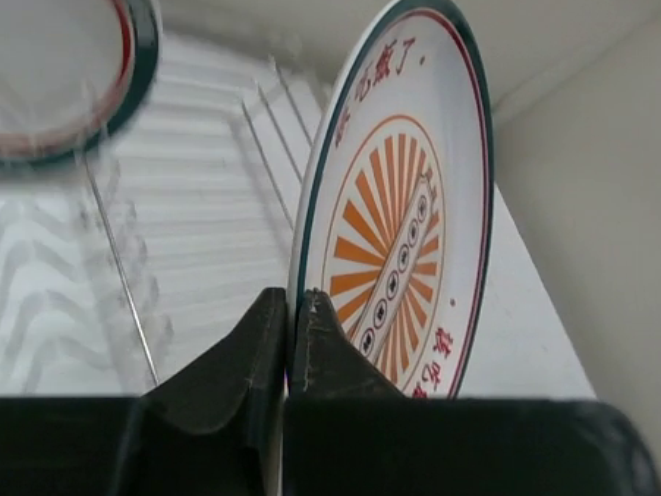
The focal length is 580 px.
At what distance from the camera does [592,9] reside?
33.77 inches

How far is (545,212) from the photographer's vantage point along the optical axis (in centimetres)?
102.4

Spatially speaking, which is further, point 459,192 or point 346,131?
point 459,192

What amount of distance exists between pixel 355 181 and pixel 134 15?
0.926 ft

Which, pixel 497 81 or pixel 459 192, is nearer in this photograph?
pixel 459 192

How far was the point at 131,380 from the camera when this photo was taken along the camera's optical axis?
411 mm

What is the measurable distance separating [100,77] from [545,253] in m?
0.833

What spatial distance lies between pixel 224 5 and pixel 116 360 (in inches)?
16.78

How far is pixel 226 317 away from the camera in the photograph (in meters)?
0.492

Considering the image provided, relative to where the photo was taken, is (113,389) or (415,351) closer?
(415,351)

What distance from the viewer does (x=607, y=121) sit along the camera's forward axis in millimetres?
958

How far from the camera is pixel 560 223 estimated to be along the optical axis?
100.6 centimetres

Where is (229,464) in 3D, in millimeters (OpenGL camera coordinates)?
(-10, -22, -59)

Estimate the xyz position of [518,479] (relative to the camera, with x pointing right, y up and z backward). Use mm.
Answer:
(10, -13, -32)

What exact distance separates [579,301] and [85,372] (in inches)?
32.57

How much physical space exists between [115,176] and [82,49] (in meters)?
0.129

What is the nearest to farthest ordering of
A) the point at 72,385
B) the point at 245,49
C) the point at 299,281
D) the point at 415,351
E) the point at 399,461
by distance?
the point at 399,461 < the point at 299,281 < the point at 415,351 < the point at 72,385 < the point at 245,49

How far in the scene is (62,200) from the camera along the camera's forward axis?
1.453 ft

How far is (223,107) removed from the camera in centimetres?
62.6

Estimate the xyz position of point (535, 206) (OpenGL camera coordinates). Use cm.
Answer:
(36.7, 7.5, -103.8)

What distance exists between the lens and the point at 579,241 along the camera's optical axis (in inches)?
38.67

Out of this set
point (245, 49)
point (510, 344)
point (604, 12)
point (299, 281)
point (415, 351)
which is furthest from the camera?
point (604, 12)

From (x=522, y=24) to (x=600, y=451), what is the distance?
2.999 ft
